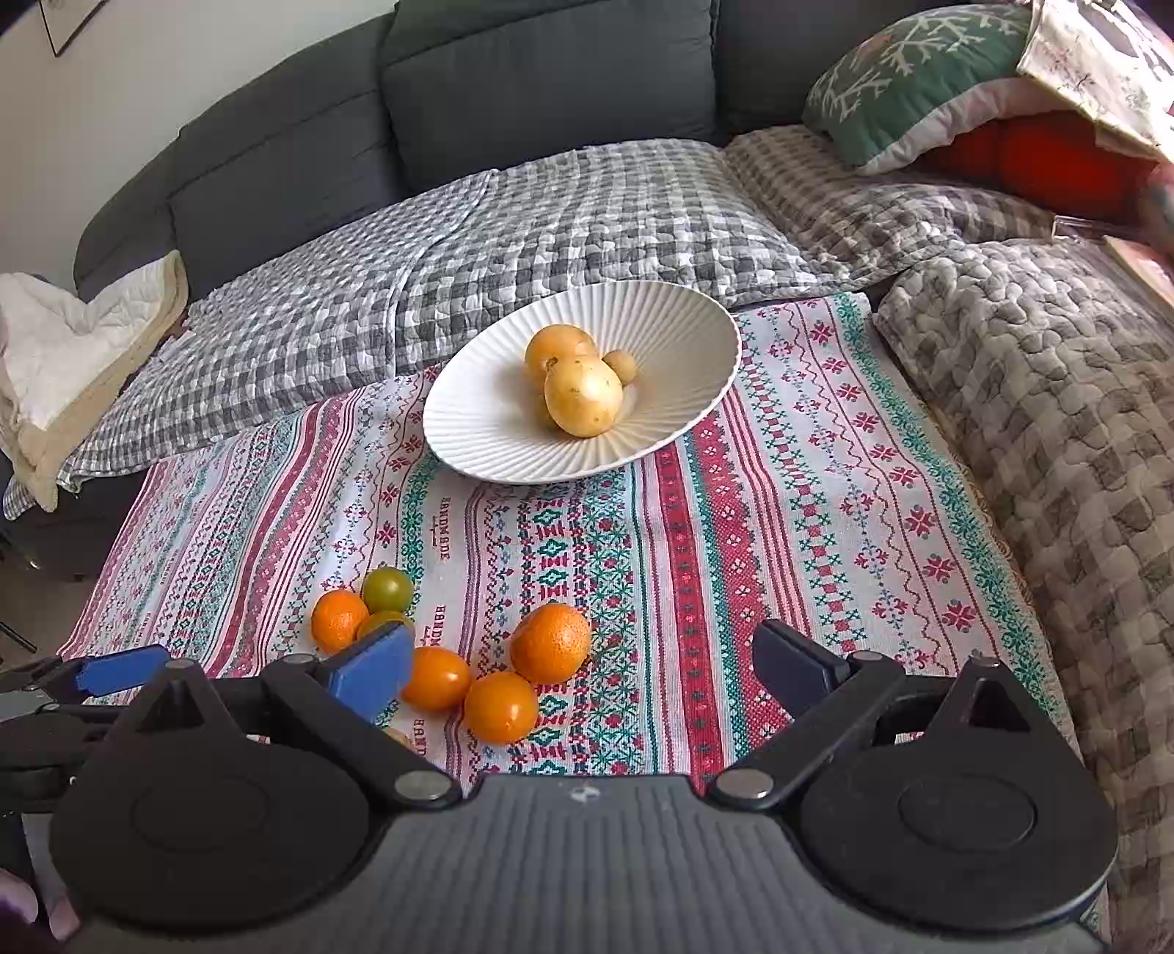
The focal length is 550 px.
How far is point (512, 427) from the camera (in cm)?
35.7
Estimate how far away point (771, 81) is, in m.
0.61
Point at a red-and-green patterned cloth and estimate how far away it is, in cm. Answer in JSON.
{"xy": [817, 501], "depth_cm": 25.8}
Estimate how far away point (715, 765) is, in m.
0.20
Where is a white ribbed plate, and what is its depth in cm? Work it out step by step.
Position in the image: (682, 339)
Edges: (425, 434), (737, 330)
Size in pixels = √((737 − 425)² + (434 − 330)²) = 329 px
Real size ≈ 20.7 cm
Distance = focal length × real size ÷ size in pixels = 550 × 20.7 ÷ 329 = 34.6 cm
